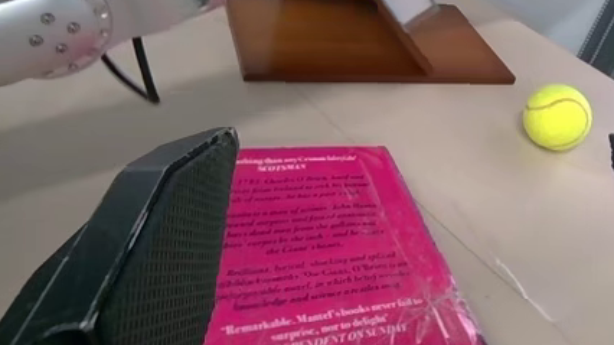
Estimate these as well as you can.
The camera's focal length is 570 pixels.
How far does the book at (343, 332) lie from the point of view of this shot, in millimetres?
Approximately 294 mm.
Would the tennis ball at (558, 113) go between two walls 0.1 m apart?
Yes.
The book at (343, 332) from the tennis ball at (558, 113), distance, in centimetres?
Approximately 28.7 cm.
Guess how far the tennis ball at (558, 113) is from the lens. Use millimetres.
Approximately 494 mm.
